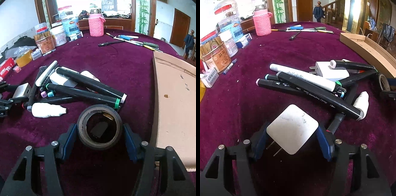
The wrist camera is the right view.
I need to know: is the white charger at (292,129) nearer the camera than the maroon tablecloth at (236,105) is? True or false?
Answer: True.
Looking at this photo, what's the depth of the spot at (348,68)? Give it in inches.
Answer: 6.2 inches.
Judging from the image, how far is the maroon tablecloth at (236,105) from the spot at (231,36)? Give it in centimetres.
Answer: 28.0 centimetres.
